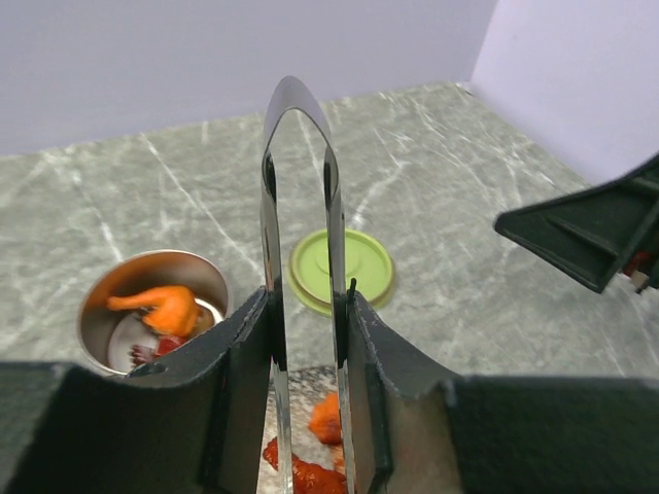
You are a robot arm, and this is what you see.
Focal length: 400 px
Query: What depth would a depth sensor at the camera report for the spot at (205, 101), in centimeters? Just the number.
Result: 58
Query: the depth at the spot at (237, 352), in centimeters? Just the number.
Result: 9
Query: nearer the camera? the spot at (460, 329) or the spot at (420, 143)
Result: spot at (460, 329)
